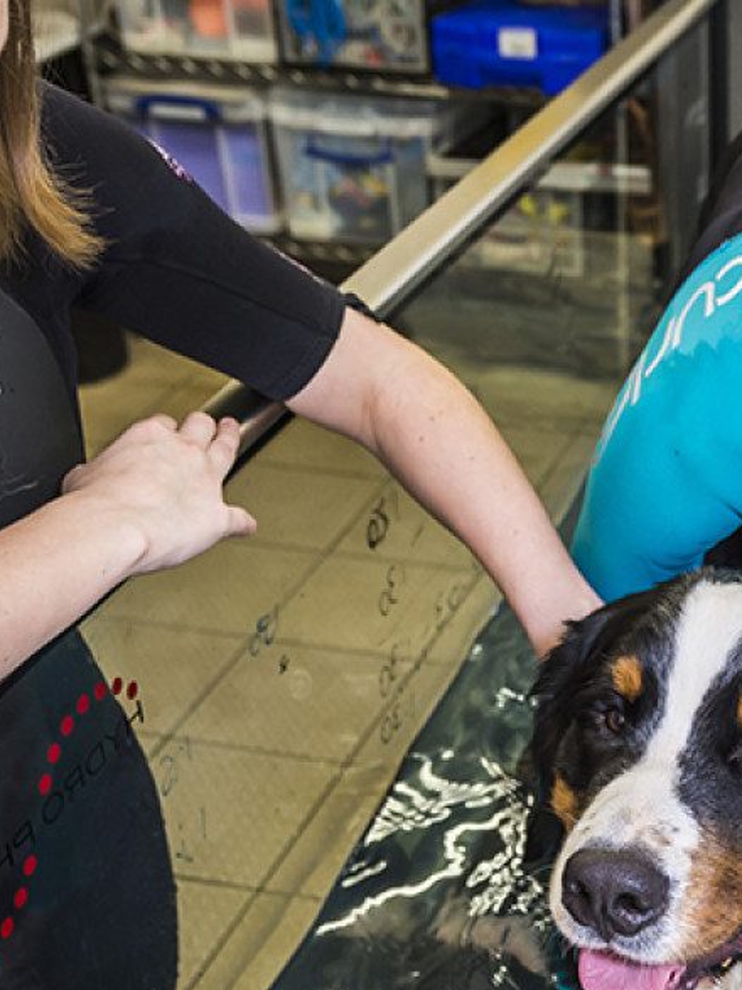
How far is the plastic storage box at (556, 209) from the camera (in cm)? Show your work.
Opposite edges: (436, 187), (650, 170)
Real size ≈ 32.1 cm
Size in the image = sqrt((650 - 436)^2 + (187 - 170)^2) = 215 px
Focal length ≈ 1680 px
Distance = focal length * real size / size in the image = 1680 * 32.1 / 215 = 250.8 cm
